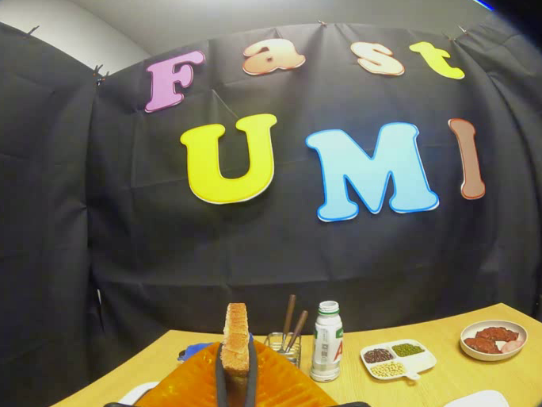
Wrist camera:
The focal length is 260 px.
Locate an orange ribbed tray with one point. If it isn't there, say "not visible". (280, 389)
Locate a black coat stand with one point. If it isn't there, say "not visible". not visible
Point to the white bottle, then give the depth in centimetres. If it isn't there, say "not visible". (327, 342), 39.4 cm
